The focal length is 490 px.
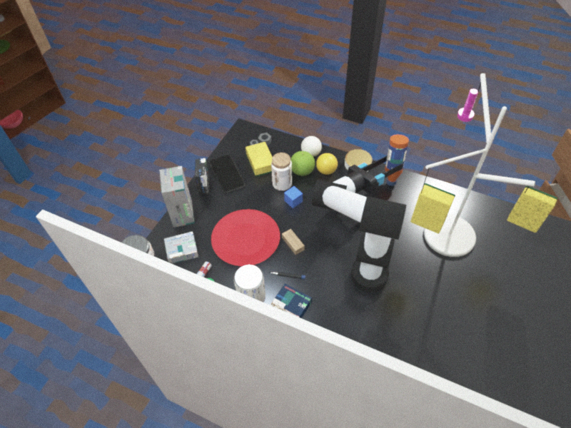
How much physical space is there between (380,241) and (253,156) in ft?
2.072

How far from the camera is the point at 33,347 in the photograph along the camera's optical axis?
2.164m

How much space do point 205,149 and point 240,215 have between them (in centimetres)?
153.8

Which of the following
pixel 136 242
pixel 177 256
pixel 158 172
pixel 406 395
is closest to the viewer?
pixel 406 395

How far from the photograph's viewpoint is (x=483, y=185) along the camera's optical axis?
105.30 inches

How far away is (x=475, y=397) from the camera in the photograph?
769 mm

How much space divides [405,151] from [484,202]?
0.978 ft

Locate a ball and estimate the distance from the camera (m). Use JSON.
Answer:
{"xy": [327, 163], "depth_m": 1.499}

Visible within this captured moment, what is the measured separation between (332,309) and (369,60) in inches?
69.57

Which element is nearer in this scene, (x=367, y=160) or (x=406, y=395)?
(x=406, y=395)

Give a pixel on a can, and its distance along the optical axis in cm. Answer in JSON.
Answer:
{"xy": [250, 282], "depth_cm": 119.5}

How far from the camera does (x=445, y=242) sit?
1.367 m

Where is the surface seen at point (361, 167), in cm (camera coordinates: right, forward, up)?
(22.1, 141.1, 13.4)

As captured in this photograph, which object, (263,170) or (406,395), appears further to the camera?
(263,170)

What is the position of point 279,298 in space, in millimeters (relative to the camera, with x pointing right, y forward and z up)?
(-16, 1256, -219)

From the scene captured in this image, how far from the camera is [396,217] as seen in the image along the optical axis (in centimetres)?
96.2

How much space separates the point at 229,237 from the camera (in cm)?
140.5

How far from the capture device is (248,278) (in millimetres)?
1201

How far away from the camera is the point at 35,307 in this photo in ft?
7.490

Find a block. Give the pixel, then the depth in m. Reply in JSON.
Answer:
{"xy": [293, 197], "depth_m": 1.447}
